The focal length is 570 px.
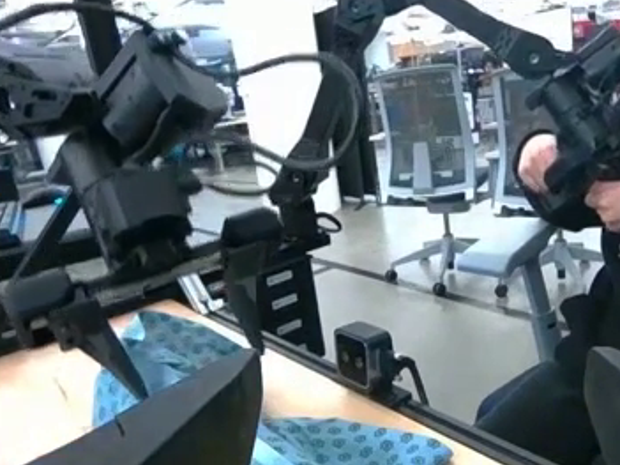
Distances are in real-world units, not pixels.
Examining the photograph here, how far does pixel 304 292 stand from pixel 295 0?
3617mm

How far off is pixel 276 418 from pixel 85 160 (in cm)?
23.5

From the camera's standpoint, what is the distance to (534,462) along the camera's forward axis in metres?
0.354

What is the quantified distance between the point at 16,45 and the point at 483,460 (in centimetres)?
45.8

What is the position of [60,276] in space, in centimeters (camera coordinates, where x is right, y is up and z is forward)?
(-15.6, -2.9, 37.9)

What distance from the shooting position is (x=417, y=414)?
0.430 m

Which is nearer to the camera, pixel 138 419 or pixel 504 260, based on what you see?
pixel 138 419

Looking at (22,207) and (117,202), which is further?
(22,207)

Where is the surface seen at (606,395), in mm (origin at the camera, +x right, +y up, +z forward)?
(51, -28, 92)

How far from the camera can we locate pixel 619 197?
603 millimetres

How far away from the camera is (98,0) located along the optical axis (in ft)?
2.438

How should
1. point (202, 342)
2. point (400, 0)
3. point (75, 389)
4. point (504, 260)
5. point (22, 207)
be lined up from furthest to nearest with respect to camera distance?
point (22, 207), point (504, 260), point (400, 0), point (75, 389), point (202, 342)

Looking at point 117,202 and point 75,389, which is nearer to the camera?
point 117,202

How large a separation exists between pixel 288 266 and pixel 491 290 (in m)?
2.015

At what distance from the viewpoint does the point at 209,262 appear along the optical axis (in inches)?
16.97

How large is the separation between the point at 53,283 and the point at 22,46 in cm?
20.3

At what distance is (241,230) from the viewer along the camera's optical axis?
425 millimetres

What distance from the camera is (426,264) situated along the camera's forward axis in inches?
126.55

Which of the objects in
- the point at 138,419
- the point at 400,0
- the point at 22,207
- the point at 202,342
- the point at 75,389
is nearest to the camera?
the point at 138,419

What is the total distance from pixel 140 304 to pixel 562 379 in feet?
2.062

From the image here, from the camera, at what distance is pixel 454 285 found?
2.844 metres

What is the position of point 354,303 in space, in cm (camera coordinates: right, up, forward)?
(22.8, -35.8, 286.5)

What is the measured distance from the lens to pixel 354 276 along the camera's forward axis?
3.228 meters
